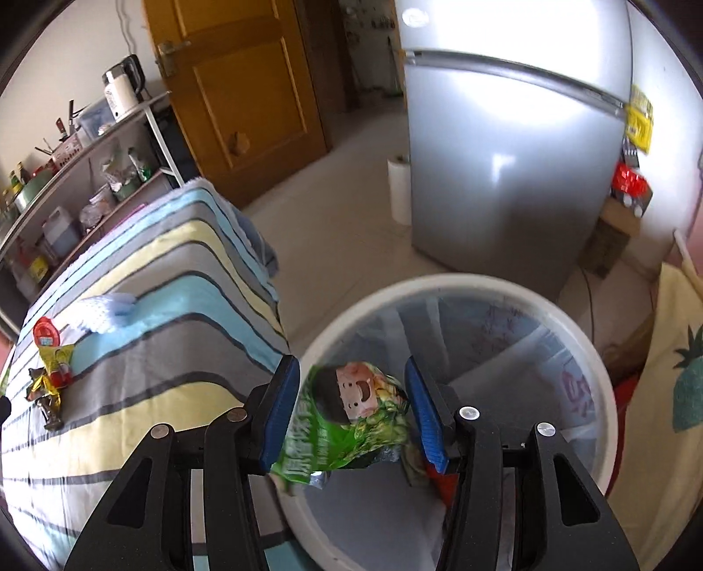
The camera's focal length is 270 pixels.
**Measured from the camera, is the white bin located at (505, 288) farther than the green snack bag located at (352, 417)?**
Yep.

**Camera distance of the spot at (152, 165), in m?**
0.934 metres.

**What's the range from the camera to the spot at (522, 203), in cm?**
47.0 centimetres.

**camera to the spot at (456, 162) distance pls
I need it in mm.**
520 millimetres.

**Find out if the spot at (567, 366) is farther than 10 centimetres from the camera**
Yep.

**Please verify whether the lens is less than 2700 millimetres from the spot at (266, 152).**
Yep.

